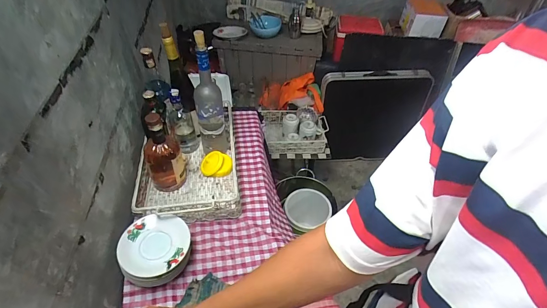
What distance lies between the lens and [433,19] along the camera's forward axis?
1606 mm

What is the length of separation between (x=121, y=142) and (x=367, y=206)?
2.117 ft

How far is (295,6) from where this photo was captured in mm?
1788

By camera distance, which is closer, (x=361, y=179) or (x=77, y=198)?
(x=77, y=198)

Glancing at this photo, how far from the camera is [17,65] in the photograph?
0.40 meters

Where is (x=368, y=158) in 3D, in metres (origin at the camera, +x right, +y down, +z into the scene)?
(0.668, 0.029, 2.098)

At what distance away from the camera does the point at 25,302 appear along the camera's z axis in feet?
1.24

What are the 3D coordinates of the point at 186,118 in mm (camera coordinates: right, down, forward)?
(-261, -106, 898)

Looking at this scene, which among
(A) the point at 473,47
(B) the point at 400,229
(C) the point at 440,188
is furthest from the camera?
(A) the point at 473,47

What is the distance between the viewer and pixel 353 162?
6.756ft

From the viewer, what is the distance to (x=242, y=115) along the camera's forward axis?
1072mm

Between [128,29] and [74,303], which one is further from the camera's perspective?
[128,29]

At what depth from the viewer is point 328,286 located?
350mm

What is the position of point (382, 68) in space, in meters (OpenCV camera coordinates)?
(0.625, -0.485, 1.706)

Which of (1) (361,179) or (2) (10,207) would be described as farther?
(1) (361,179)

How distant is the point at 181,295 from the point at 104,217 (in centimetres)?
23.9

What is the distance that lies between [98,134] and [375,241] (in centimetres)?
58.1

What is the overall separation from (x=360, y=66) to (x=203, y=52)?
1.21 metres

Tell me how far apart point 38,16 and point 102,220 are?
0.38 meters

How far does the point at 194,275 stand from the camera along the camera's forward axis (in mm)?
692

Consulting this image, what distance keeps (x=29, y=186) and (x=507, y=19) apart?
2190 mm

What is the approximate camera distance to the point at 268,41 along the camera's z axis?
171.2 centimetres

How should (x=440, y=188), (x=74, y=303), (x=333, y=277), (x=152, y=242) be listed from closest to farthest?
(x=440, y=188) → (x=333, y=277) → (x=74, y=303) → (x=152, y=242)
